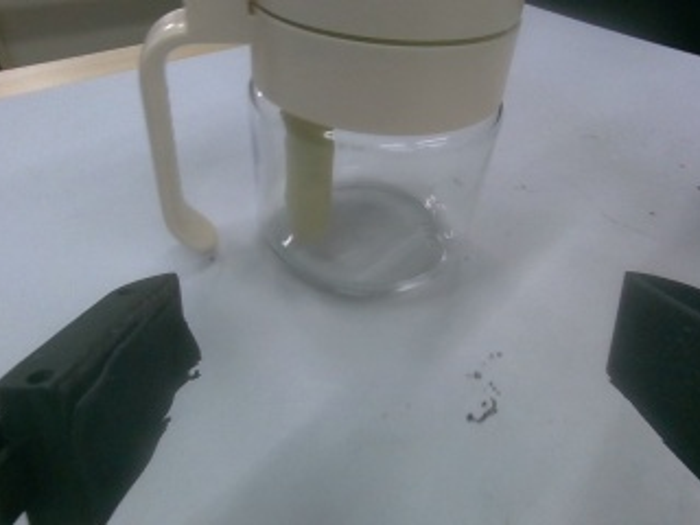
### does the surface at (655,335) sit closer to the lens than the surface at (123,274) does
Yes.

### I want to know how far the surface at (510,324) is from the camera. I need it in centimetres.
17.7 centimeters.

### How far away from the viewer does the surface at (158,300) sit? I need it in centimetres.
8.4 centimeters.

